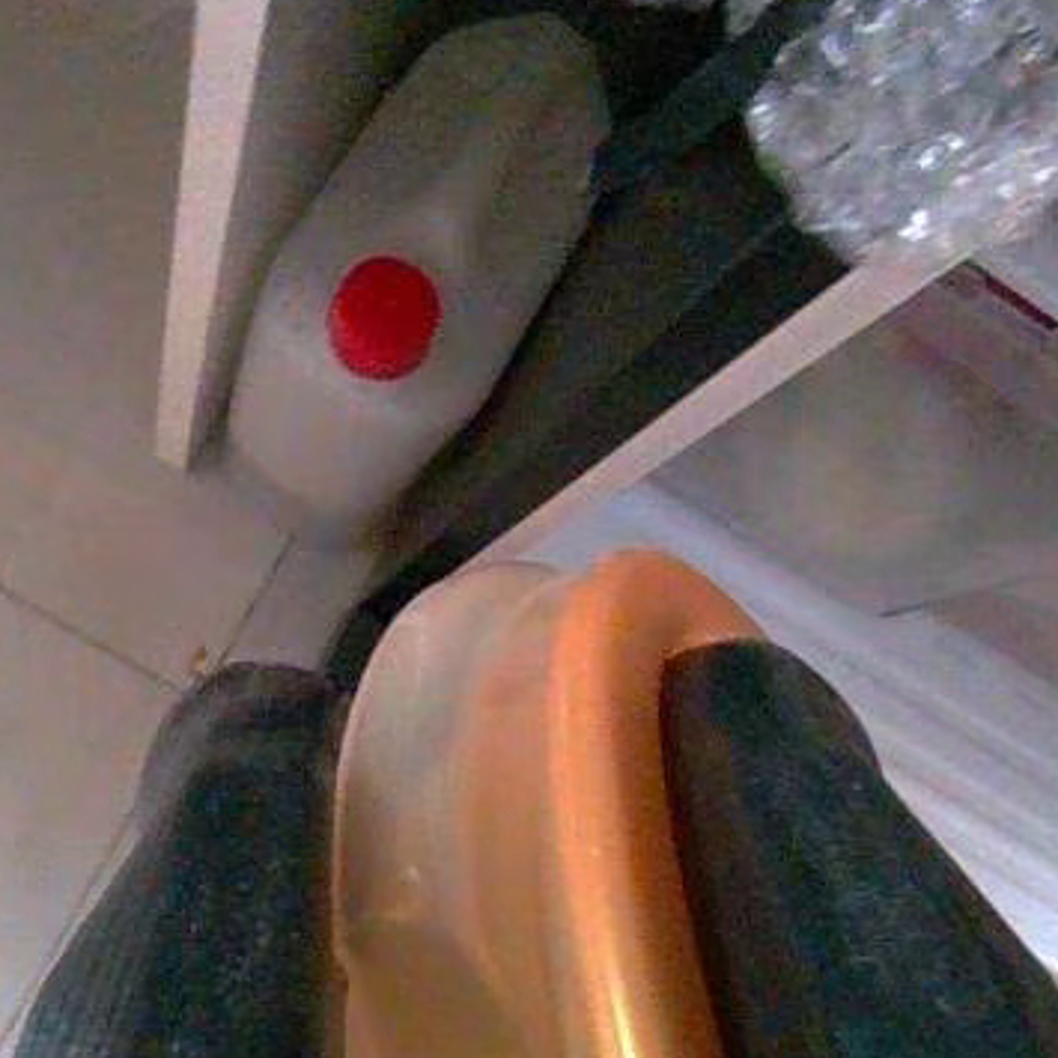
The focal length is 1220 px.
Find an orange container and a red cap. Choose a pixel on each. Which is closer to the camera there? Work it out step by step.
Orange container: at (531, 949), depth ≈ 7.0 cm
Red cap: at (412, 272), depth ≈ 45.0 cm
Depths: 7.0 < 45.0
Answer: orange container
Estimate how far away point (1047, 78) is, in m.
0.153
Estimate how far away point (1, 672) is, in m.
0.634
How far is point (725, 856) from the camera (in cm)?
6.9
